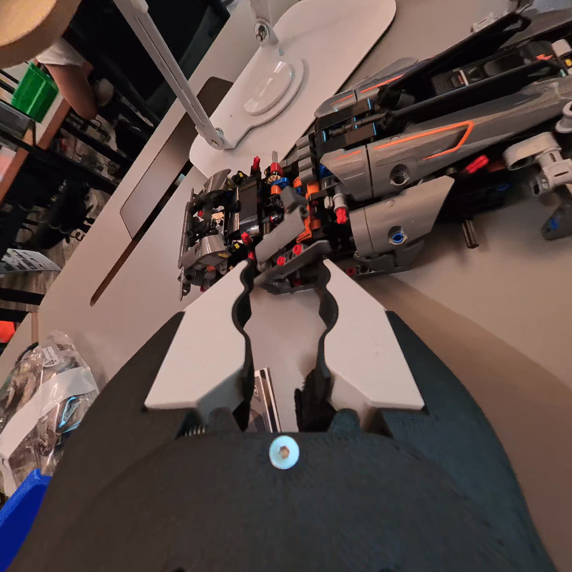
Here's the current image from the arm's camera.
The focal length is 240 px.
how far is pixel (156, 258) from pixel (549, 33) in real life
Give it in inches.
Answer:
13.6 inches
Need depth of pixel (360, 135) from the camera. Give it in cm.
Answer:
11.7 centimeters
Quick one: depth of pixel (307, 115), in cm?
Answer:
22.5 centimeters
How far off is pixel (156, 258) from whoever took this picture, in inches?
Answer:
11.8 inches
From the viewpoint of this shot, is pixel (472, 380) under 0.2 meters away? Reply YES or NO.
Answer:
YES
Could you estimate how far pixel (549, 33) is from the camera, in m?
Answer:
0.102 meters
